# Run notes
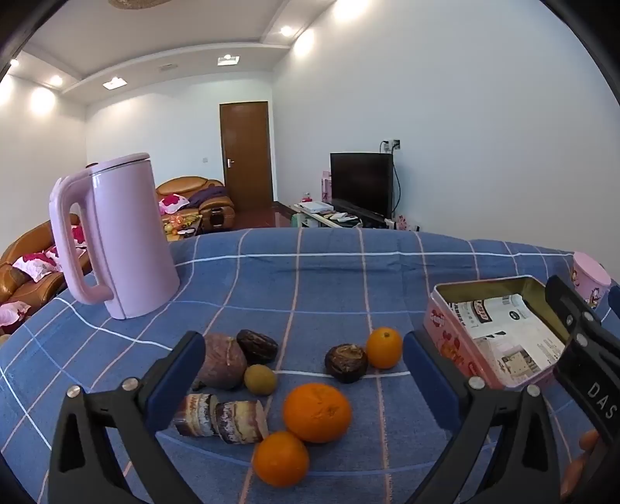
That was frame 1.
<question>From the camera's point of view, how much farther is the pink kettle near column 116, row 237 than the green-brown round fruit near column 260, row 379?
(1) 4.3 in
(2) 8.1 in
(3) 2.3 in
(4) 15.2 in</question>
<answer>(3)</answer>
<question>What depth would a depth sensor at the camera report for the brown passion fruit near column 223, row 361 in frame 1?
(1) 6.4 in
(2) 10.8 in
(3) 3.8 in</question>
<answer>(1)</answer>
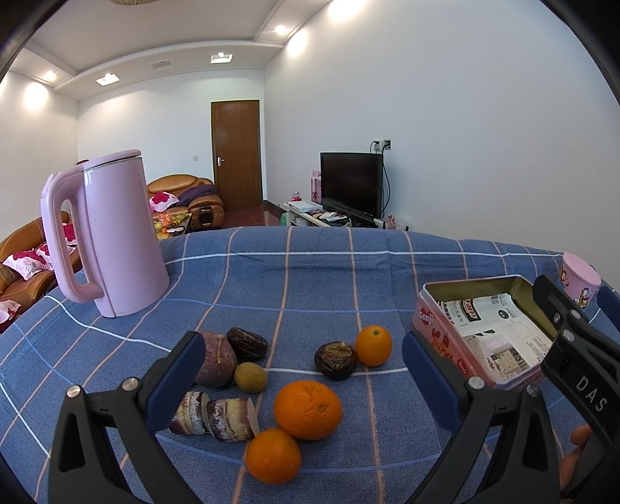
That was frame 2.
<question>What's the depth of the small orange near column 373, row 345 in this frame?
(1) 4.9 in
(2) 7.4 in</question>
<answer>(2)</answer>
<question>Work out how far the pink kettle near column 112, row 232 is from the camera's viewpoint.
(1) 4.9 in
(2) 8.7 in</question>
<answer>(2)</answer>
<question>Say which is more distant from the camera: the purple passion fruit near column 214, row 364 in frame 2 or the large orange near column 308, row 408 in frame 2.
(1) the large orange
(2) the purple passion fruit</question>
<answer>(2)</answer>
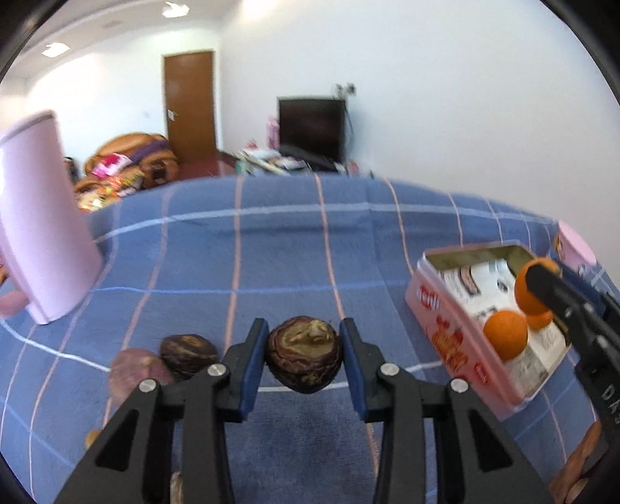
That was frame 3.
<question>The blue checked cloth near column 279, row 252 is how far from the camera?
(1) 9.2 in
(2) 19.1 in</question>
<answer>(1)</answer>
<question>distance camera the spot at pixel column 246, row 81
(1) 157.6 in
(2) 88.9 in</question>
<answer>(2)</answer>
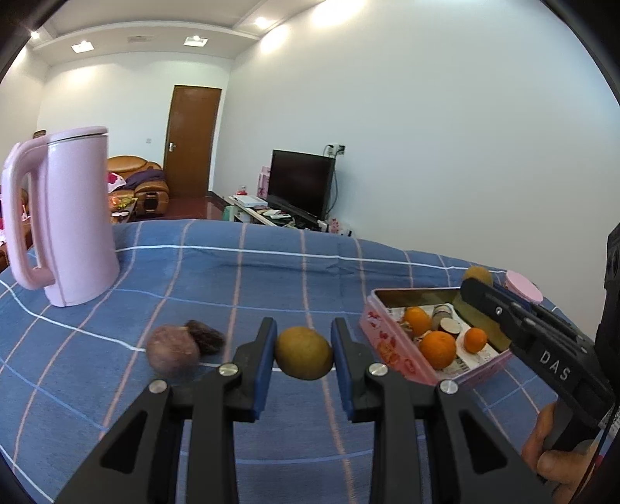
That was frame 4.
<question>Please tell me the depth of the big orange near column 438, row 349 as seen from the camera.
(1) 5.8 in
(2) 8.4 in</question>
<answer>(2)</answer>
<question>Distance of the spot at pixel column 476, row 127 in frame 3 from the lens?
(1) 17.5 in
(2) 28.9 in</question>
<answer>(2)</answer>
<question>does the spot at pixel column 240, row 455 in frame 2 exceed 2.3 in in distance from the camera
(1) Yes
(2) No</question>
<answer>(1)</answer>
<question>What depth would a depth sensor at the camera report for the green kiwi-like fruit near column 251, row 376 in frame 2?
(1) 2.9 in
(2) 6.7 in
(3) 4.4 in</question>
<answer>(2)</answer>
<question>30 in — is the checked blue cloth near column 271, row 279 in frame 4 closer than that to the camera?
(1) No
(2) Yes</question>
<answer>(2)</answer>
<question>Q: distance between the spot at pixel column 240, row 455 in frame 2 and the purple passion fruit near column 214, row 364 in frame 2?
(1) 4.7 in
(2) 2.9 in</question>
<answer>(2)</answer>
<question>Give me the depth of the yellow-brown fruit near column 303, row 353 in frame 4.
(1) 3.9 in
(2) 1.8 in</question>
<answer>(1)</answer>
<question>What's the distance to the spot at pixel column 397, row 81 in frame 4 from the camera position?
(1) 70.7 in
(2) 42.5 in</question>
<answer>(2)</answer>
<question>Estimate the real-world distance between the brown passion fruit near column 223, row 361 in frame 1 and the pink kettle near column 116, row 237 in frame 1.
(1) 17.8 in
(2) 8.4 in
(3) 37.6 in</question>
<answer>(2)</answer>
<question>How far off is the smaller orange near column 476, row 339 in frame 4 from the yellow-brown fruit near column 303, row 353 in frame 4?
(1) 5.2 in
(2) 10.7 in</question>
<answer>(2)</answer>
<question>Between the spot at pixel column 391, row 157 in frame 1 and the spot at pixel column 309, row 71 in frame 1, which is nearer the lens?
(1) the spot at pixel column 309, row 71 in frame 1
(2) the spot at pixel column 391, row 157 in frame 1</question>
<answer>(2)</answer>
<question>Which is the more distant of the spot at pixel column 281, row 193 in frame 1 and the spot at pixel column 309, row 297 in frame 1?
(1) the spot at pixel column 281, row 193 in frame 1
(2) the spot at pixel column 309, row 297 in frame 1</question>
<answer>(1)</answer>
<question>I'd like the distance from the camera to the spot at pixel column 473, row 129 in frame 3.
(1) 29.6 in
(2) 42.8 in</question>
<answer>(1)</answer>
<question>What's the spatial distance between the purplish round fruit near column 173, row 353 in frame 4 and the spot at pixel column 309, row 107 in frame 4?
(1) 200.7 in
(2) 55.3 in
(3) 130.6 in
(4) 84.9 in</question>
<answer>(4)</answer>
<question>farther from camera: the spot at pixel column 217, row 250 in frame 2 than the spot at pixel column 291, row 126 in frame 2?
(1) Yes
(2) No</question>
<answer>(2)</answer>
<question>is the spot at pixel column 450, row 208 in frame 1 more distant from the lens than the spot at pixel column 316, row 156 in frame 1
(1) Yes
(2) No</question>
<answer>(2)</answer>
